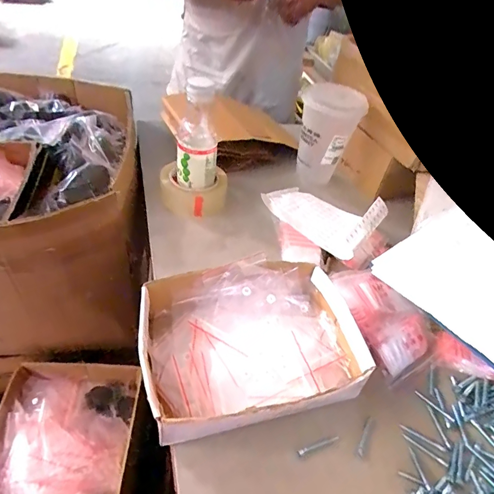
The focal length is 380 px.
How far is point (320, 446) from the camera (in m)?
0.38
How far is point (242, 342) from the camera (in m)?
0.40
